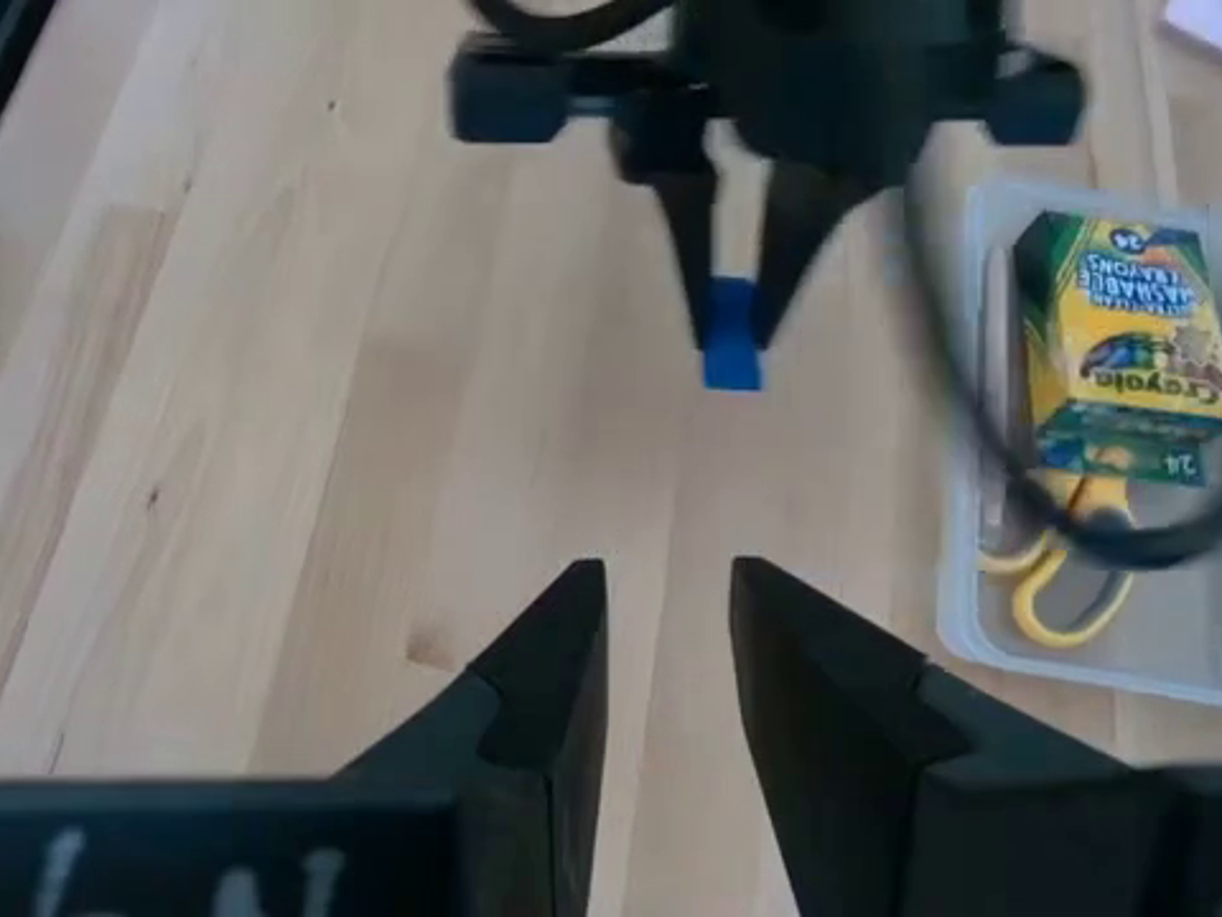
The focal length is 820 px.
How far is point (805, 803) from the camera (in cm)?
7.9
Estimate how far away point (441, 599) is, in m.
0.325
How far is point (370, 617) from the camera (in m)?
0.321
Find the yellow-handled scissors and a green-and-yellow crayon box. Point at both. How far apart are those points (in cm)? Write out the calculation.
Yellow-handled scissors: at (1093, 497), depth ≈ 34.4 cm
Green-and-yellow crayon box: at (1134, 383), depth ≈ 33.3 cm
Offset in the image plane ≈ 4.9 cm
Depth offset = 34.4 - 33.3 = 1.1 cm
Straight-line distance = √(offset in the image plane² + depth offset²) = √(4.9² + 1.1²) = 5.0 cm
